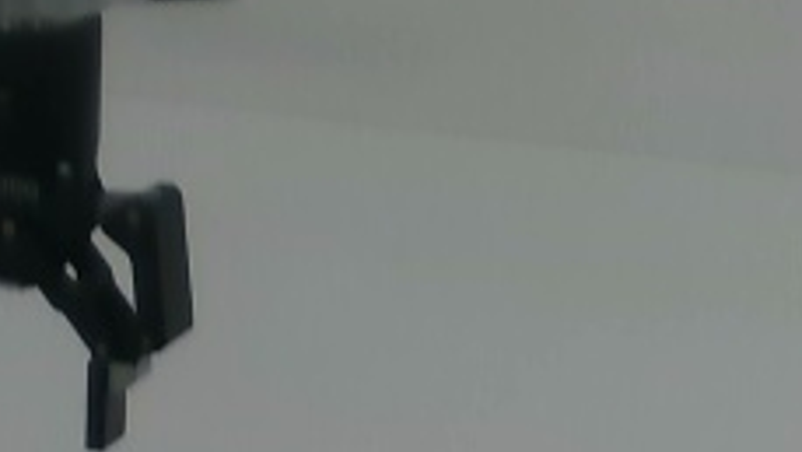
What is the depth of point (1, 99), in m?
0.758
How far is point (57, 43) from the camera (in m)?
0.762
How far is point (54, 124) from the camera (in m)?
0.770
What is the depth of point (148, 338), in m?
0.786
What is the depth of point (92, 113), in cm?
78.9
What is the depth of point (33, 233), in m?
0.788
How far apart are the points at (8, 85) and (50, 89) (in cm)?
1.6
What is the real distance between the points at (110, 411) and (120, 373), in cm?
1.7
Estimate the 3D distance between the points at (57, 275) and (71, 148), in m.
0.048
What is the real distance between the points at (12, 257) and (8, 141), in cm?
5.5
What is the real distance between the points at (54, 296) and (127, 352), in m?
0.035
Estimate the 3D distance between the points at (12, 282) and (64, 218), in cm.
3.6
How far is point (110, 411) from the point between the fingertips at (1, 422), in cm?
5.3
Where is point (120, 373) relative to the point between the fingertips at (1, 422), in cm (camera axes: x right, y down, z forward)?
5.0, -2.1, -3.3
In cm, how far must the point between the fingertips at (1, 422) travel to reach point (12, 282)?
6.5
